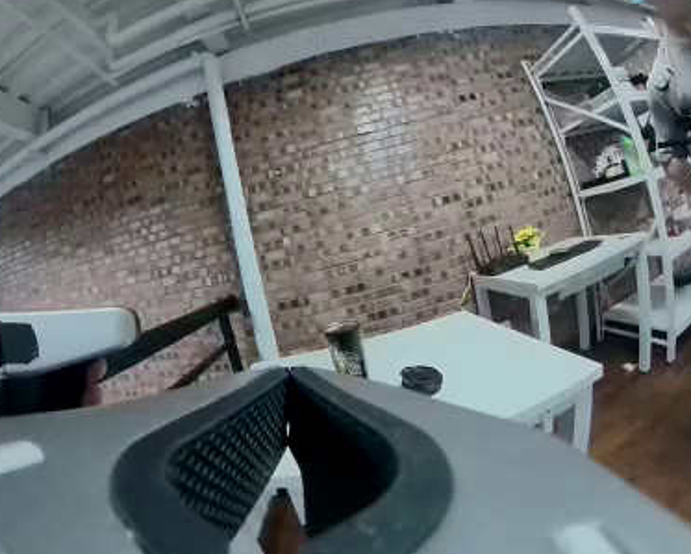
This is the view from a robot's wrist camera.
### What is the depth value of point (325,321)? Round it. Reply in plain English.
Close to 5 feet.

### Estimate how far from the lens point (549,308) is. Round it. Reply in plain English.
The camera is 5 feet from point (549,308).

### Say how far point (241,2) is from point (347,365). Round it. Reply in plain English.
About 6 feet, straight-line.

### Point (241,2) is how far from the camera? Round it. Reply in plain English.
Around 3 feet.

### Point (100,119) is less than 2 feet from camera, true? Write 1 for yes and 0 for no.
0

